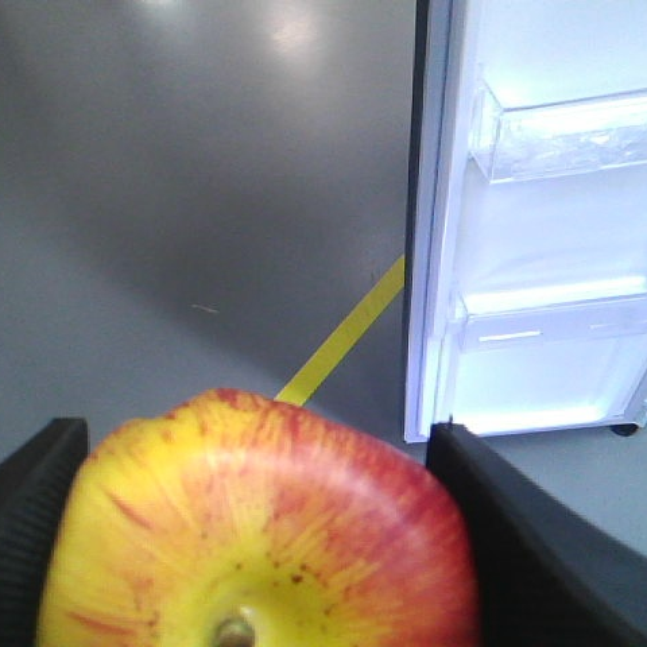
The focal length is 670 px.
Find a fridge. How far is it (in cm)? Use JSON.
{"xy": [551, 198], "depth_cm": 71.6}
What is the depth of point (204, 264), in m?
1.638
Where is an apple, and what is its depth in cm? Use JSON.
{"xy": [240, 519], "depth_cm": 9.1}
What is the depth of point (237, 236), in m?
1.686
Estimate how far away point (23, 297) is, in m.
1.662
